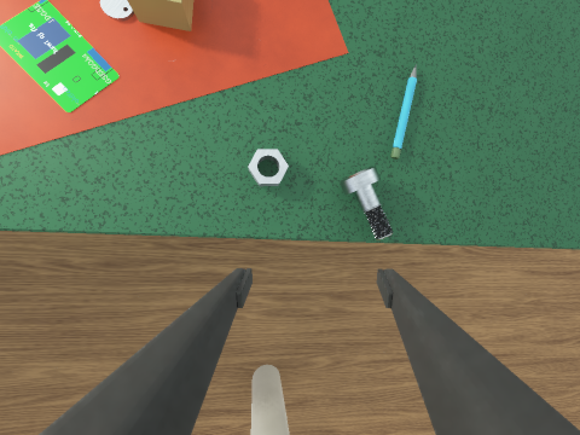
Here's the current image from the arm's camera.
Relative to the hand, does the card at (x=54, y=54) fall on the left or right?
left

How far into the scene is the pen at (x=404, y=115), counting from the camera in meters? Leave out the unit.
0.316

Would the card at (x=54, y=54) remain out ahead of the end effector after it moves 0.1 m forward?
Yes.

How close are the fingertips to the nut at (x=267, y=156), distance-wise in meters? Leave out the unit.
0.185

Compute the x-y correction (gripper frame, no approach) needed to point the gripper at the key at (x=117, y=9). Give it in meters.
left by 0.175 and up by 0.153

